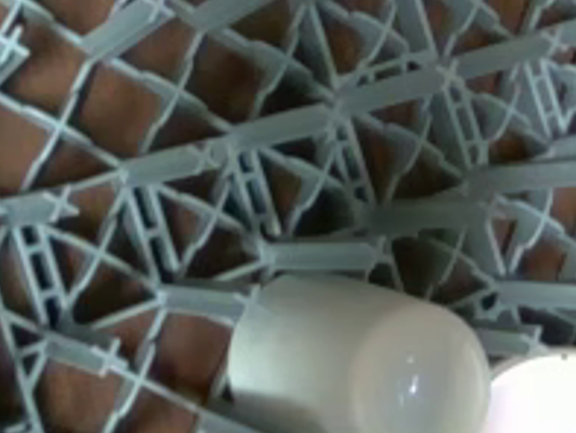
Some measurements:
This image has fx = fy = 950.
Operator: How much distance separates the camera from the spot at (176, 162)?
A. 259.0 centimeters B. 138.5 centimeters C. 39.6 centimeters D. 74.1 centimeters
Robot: C
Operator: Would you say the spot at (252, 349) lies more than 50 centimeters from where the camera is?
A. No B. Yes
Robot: A
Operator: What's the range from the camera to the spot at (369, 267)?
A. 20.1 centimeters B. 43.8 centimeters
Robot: B
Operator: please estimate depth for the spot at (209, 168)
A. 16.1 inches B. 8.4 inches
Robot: A
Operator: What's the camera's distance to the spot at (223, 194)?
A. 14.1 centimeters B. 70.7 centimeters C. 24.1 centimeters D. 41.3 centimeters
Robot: D
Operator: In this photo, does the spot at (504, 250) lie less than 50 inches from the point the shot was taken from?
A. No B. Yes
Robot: B
